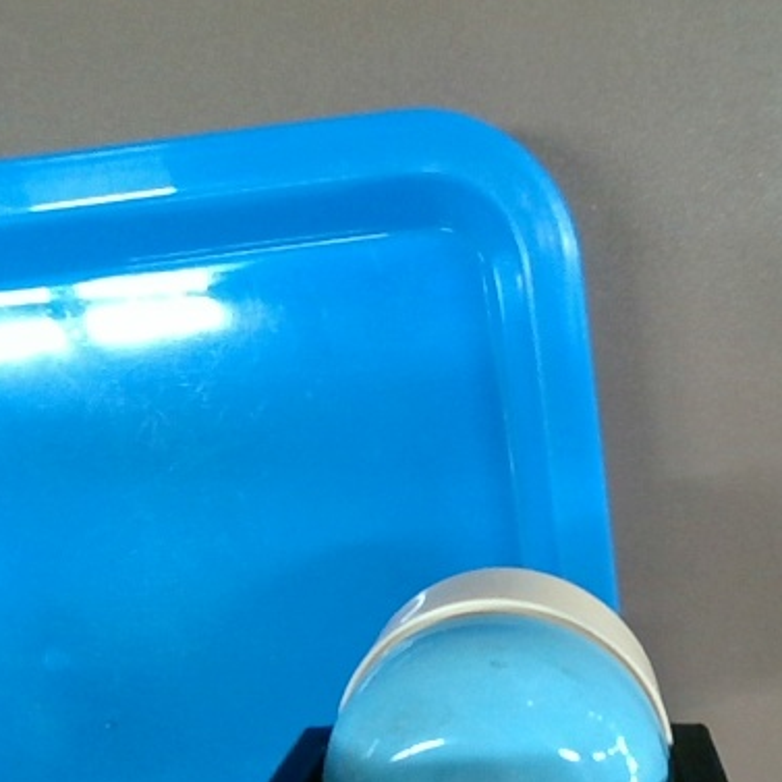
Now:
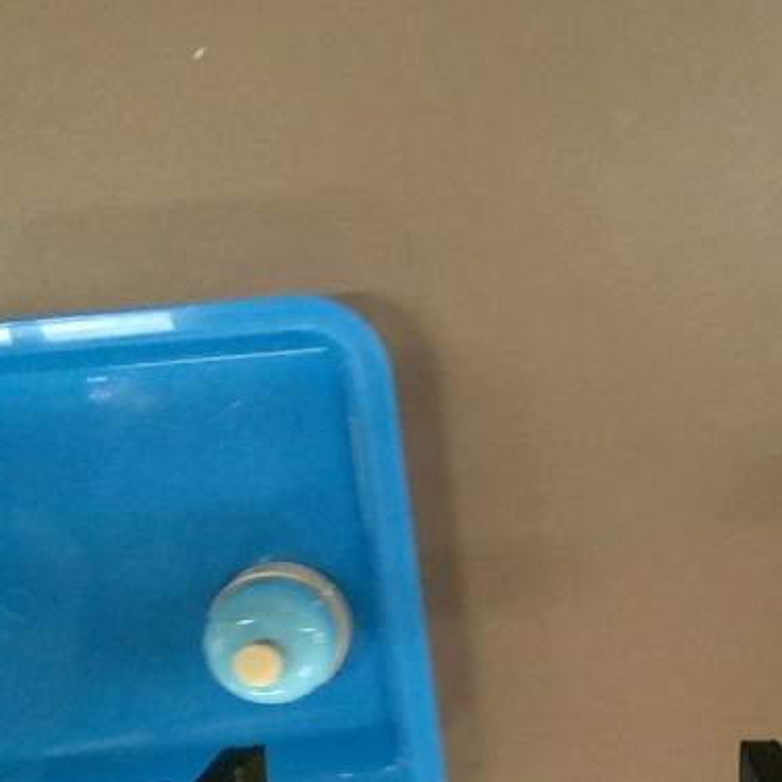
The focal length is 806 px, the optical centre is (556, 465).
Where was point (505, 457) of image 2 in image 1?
[745, 409]
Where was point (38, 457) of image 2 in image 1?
out of view
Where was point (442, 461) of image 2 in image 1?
[642, 419]
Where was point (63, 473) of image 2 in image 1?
[19, 456]
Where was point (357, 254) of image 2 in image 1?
[502, 62]
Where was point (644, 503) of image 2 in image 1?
out of view
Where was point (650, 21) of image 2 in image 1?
out of view
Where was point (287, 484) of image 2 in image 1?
[385, 463]
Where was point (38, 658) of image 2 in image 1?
out of view
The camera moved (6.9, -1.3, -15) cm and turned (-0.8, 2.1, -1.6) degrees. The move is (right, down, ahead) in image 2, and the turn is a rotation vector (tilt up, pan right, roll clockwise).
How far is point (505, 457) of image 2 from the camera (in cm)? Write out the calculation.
Match in image 1: (745, 409)
Lens distortion: small
With the camera's turn undone = (745, 409) rotated by (0.8, -2.1, 1.6) degrees = (716, 403)
Parallax in x = 716 - 505 = 211 px
Pixels from centre = 716 - 556 = 160 px
Depth = (focal length * move right - pixels from centre * move ahead) / parallax = (806 * 6.9 - 160 * (-15)) / 211 = (5561.4 - (-2400)) / 211 = 7961.4 / 211 = 37.7 cm
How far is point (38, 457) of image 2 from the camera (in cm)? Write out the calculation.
Match in image 1: out of view, so can't triangulate
Depth: about 36.4 cm
